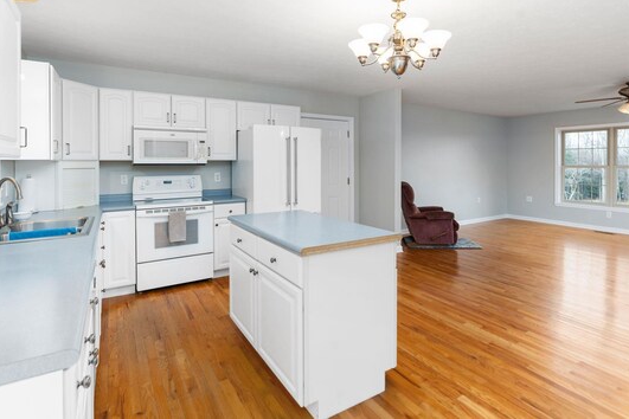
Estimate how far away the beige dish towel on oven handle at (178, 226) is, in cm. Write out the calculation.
Edge pixels: (176, 210), (177, 243)
True size ≈ 32.6 cm
Apparent size = sqrt((177 - 176)^2 + (243 - 210)^2) = 33 px
Focal length ≈ 360 px
Depth = focal length * true size / apparent size = 360 * 32.6 / 33 = 355.6 cm
